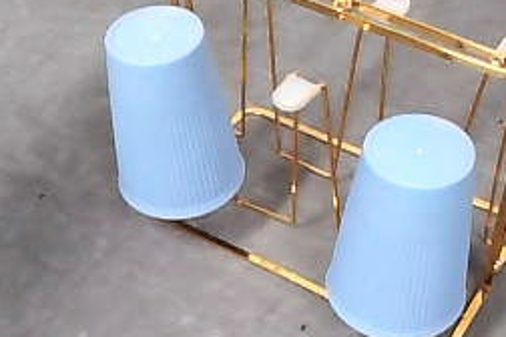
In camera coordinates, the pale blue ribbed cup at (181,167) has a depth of 534 mm.
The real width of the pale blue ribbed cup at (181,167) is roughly 66 mm.
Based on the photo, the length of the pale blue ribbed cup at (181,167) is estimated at 122 mm.
